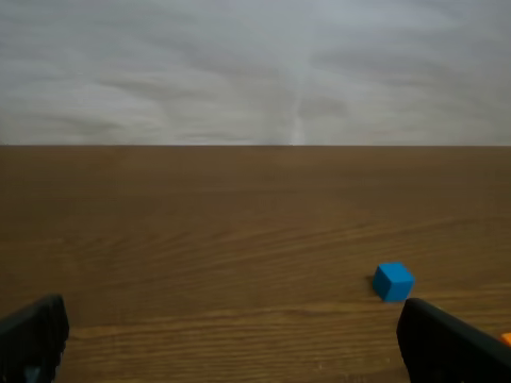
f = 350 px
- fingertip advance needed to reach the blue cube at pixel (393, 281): 19.8 cm
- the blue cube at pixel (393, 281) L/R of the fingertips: Right
